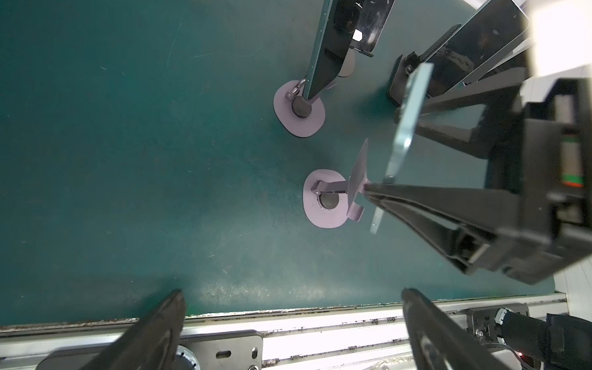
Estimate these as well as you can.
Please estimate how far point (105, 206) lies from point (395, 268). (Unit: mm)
405

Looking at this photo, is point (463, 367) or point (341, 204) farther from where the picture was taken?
point (341, 204)

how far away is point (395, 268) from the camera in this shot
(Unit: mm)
377

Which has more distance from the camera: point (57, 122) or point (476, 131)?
point (57, 122)

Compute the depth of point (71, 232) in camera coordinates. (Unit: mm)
216

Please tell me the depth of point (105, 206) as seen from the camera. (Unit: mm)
229

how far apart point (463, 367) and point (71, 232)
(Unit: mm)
306

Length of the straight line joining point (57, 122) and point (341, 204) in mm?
348

